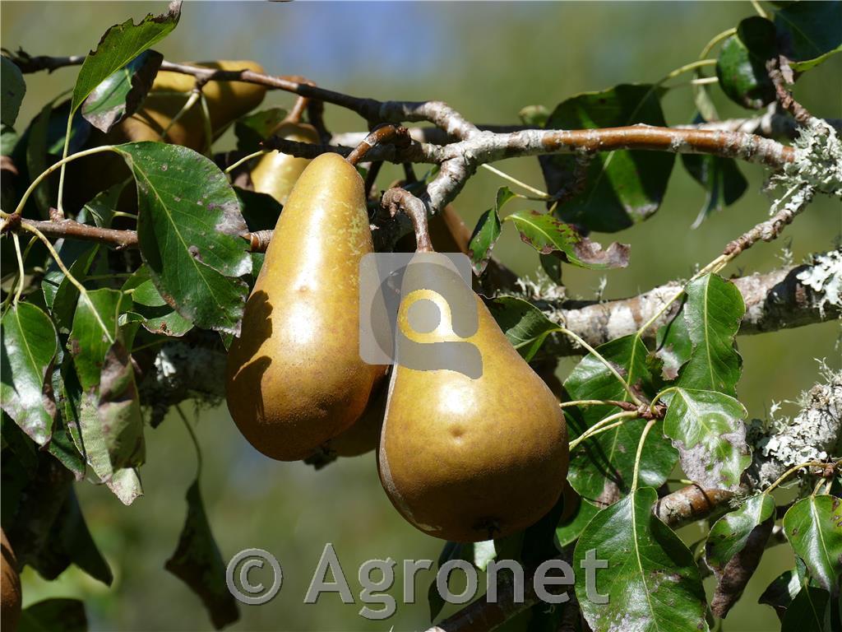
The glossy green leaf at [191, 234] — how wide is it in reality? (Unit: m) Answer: 0.043 m, roughly.
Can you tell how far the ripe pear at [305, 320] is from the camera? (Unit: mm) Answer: Roughly 542 mm from the viewpoint.
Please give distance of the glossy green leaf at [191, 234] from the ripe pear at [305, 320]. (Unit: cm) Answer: They're about 6.3 cm apart.
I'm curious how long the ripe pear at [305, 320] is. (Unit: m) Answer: Approximately 0.121 m.
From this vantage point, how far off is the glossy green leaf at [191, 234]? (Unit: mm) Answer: About 564 mm from the camera.
